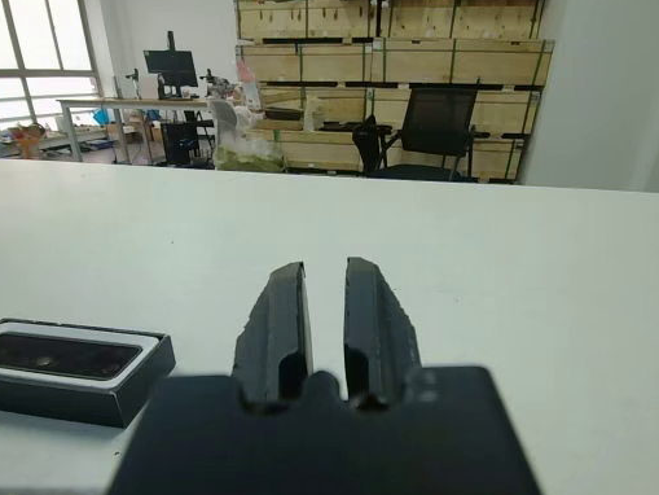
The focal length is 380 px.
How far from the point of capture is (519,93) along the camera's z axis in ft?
7.495

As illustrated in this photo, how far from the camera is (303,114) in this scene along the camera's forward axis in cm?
272.2

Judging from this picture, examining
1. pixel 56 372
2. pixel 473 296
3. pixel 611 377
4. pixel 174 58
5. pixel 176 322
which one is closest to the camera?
pixel 56 372

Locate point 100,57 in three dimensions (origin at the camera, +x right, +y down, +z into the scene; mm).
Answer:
(-2406, -1982, 4235)

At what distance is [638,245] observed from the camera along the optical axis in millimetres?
401

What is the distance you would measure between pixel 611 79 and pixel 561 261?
222.6 cm

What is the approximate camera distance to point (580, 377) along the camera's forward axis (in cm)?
20.9

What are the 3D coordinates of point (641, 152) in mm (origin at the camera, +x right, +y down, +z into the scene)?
(1612, -490, 2011)

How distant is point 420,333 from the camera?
248mm

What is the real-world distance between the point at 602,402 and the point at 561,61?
7.998ft

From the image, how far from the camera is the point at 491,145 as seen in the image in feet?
7.877

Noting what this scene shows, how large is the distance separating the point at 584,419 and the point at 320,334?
0.494ft

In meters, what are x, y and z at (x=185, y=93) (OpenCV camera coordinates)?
(-1.234, -1.309, 3.453)

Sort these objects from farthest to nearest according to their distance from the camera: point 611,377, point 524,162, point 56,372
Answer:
point 524,162
point 611,377
point 56,372

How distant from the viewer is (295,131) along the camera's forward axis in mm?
2741

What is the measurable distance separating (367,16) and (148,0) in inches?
95.69

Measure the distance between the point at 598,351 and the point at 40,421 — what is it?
1.023ft

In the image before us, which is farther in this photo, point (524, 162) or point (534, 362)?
point (524, 162)

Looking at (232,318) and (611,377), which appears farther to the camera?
(232,318)

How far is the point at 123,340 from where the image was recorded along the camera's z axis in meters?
0.205

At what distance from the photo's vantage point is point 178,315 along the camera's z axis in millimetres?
268

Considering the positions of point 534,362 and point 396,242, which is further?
point 396,242

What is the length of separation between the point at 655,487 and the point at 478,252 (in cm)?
25.5
